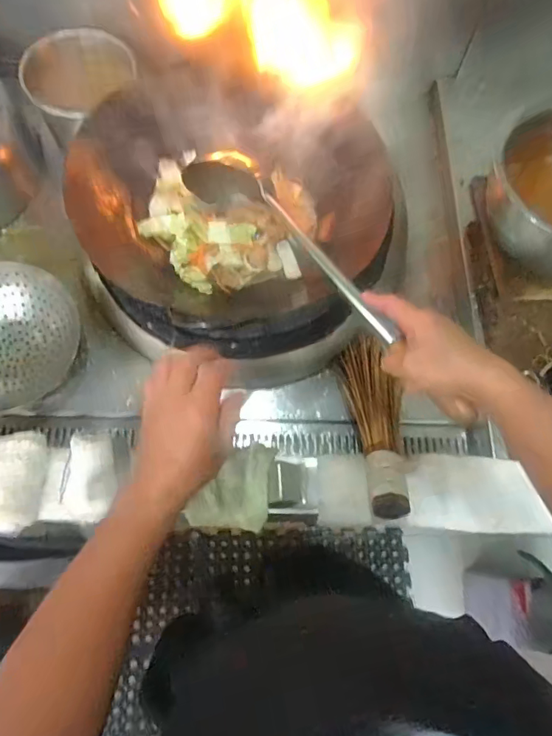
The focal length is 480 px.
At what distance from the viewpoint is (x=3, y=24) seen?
3.110ft

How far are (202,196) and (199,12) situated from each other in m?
0.246

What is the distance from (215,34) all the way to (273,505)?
2.175 feet

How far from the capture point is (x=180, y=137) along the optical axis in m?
0.740

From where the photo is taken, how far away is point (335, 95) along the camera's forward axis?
0.694 meters

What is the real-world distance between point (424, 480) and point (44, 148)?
34.90 inches

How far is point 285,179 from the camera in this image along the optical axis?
29.87 inches

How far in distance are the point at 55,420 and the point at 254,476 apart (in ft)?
1.097

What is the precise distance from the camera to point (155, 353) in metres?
0.765

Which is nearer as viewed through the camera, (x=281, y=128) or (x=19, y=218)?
(x=281, y=128)

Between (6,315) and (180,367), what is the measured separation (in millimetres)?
447

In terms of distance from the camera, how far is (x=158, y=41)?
68.2cm

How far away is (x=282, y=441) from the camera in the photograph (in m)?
0.752

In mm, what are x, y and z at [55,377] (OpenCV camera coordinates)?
(-342, 15, 744)

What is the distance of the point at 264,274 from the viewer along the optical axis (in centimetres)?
68.9

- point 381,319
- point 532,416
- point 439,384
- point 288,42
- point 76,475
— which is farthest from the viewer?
point 288,42

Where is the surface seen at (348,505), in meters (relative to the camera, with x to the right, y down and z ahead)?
(0.096, 0.183, 0.642)

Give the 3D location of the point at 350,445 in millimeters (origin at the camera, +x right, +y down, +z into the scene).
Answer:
(116, 121, 748)

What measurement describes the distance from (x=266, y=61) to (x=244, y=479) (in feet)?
1.959

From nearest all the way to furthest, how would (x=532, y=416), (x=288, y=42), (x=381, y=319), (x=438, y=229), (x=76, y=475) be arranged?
(x=532, y=416), (x=381, y=319), (x=76, y=475), (x=288, y=42), (x=438, y=229)

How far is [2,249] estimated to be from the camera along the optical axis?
89.2 centimetres

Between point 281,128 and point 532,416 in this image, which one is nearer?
point 532,416

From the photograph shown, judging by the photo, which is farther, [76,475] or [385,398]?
[385,398]
